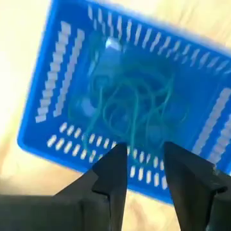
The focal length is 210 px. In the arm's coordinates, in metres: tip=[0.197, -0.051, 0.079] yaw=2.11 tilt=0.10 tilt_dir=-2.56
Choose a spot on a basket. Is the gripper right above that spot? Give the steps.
Basket: at (66, 64)
Spot straight below the gripper: (136, 115)
Gap right in the image ≈ -0.057 m
Gap up in the image ≈ 0.046 m
Image right, in the arm's axes = (cos(yaw), sin(yaw)) = (cos(2.11), sin(2.11)) = (-0.513, 0.858)
Image up, in the arm's axes = (-sin(yaw), cos(yaw)) = (-0.858, -0.513)
Move = gap right × image right + gap up × image up = -0.057 × (-0.513, 0.858) + 0.046 × (-0.858, -0.513) = (-0.010, -0.073) m
New position = tip + move = (0.197, -0.051) + (-0.010, -0.073) = (0.187, -0.124) m
Distance to move = √((-0.010)² + (-0.073)²) = 0.074 m
Lined up (within 0.02 m)? 0.074 ≥ 0.02, so no
